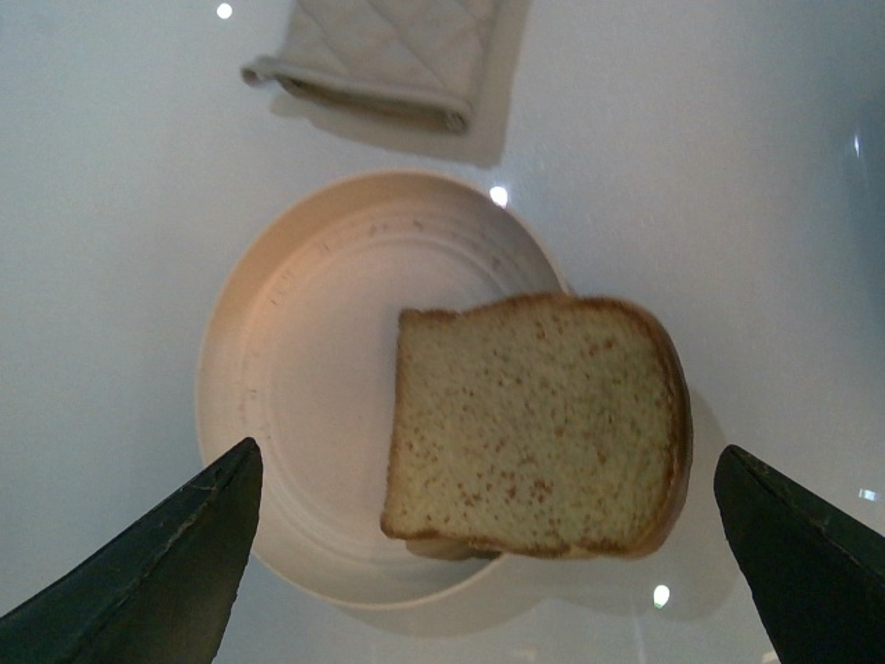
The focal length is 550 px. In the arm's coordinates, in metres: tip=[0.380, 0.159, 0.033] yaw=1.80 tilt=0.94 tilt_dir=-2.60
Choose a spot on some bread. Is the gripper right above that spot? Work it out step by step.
Bread: pixel (542, 439)
Going straight down, the gripper lands at: (584, 503)
Gap right in the image ≈ -0.016 m
Gap up in the image ≈ 0.026 m
Image right, in the arm's axes = (cos(yaw), sin(yaw)) = (cos(1.80), sin(1.80)) = (-0.227, 0.974)
Image up, in the arm's axes = (-sin(yaw), cos(yaw)) = (-0.974, -0.227)
Move = gap right × image right + gap up × image up = -0.016 × (-0.227, 0.974) + 0.026 × (-0.974, -0.227) = (-0.022, -0.021) m
Target = tip + move = (0.380, 0.159) + (-0.022, -0.021) = (0.358, 0.138) m
Distance to move = √((-0.022)² + (-0.021)²) = 0.030 m
Lined up (within 0.02 m)? 0.030 ≥ 0.02, so no
